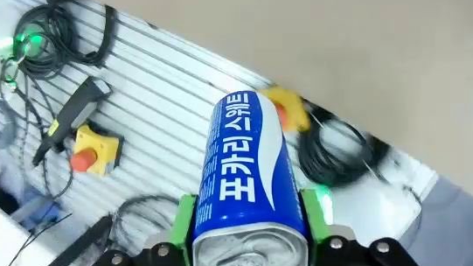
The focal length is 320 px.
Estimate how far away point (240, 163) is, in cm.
13.1
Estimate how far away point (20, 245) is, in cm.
61.7
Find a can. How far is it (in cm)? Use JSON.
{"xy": [250, 243], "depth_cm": 10.2}
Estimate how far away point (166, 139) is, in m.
0.577
